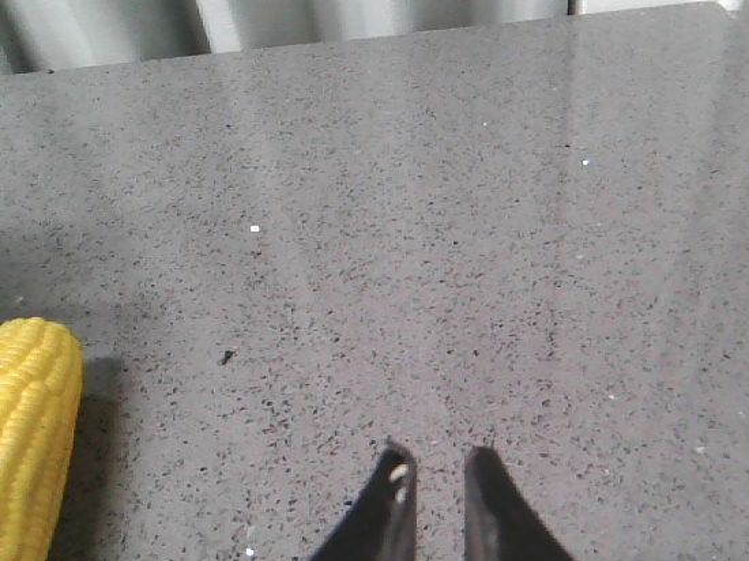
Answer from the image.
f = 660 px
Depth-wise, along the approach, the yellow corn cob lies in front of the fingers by 13.3 cm.
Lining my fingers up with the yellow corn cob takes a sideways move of 14.8 cm left.
